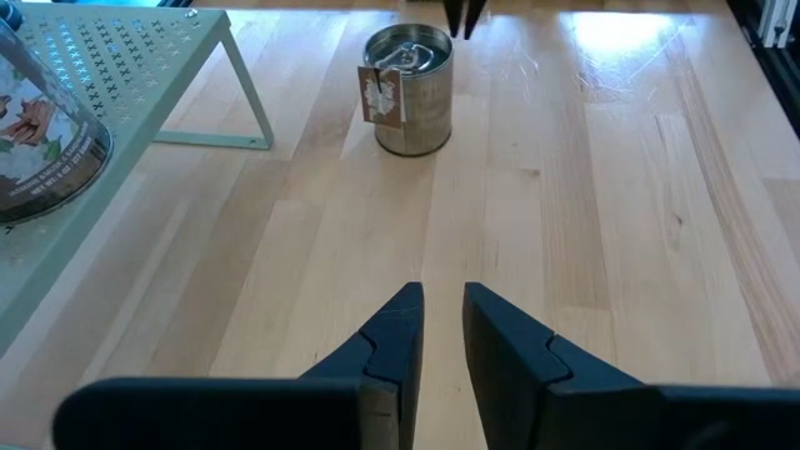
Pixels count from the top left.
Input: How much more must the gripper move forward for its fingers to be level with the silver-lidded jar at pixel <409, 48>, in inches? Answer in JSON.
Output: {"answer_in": 10.5}
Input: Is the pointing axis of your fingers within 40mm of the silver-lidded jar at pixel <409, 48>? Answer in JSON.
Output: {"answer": false}
